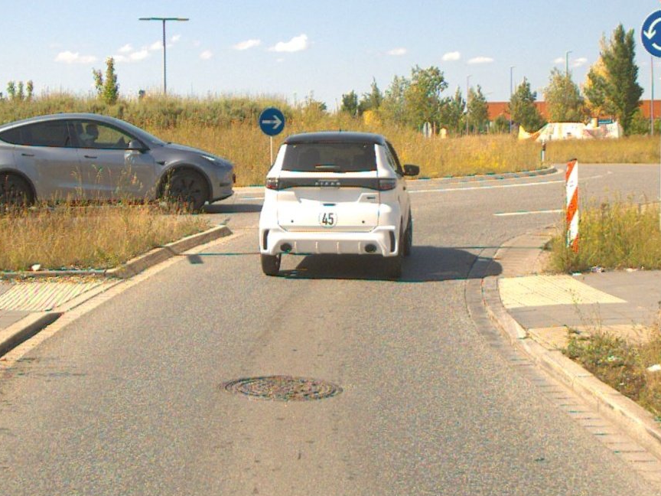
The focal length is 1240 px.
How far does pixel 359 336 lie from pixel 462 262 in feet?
16.2

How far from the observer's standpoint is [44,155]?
19868mm

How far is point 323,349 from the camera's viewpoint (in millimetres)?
9031

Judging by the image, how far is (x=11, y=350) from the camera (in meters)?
8.70

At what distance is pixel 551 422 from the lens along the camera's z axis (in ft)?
22.9

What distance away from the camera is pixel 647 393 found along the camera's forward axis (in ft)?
23.8

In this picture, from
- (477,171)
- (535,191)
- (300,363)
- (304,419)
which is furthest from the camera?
(477,171)

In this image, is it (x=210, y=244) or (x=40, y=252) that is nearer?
(x=40, y=252)

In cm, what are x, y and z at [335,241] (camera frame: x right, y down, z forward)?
(5, -7, 1289)

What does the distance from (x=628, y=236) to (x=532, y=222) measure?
3.35 m

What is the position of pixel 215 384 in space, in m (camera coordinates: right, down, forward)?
(-0.72, 0.81, 7.79)

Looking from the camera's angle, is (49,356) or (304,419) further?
(49,356)

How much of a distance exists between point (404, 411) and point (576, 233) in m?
7.17

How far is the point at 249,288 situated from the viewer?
1218 centimetres

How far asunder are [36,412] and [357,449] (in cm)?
188

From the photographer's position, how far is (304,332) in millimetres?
9743

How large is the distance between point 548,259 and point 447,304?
9.09 ft

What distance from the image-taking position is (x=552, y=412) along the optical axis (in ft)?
23.6

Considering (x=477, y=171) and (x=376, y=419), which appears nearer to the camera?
(x=376, y=419)

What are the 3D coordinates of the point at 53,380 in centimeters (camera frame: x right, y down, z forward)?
(-175, 79, 778)

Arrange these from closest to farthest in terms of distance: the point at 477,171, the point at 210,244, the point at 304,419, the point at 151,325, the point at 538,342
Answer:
the point at 304,419
the point at 538,342
the point at 151,325
the point at 210,244
the point at 477,171

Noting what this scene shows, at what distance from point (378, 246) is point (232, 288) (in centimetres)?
162

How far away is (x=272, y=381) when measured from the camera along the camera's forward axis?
25.5ft
